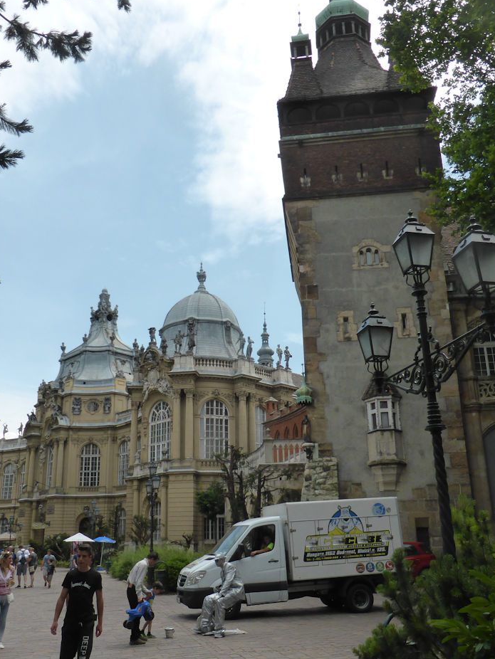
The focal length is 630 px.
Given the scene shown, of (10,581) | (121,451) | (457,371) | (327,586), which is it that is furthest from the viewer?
(121,451)

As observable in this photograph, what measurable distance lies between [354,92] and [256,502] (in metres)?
17.0

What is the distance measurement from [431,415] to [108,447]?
53.9 m

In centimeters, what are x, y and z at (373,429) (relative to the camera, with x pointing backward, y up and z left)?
(-2061, -329, -413)

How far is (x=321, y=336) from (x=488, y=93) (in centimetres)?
900

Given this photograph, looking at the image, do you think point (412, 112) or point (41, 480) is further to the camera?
point (41, 480)

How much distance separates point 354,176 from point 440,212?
17.4ft

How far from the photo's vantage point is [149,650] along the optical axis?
10.3 meters

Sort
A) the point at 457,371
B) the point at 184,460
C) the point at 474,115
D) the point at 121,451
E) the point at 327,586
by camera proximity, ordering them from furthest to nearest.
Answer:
1. the point at 121,451
2. the point at 184,460
3. the point at 457,371
4. the point at 474,115
5. the point at 327,586

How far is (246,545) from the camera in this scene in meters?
14.9

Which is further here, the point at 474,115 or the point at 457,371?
the point at 457,371

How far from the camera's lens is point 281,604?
17.7m

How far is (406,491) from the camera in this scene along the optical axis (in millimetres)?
20210

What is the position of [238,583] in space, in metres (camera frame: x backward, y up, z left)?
(-12.83, -5.28, 0.18)

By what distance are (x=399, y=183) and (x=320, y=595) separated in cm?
1492

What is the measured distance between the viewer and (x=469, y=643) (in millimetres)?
4086

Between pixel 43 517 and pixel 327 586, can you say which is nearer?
pixel 327 586

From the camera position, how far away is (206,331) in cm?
5091

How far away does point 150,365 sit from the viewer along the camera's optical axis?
4727 cm

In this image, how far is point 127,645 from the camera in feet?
36.0

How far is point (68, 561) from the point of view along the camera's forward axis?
4545 centimetres

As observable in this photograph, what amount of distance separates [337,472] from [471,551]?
15681 millimetres

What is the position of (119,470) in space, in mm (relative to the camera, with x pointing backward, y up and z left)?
(-57804, -13221, 11986)
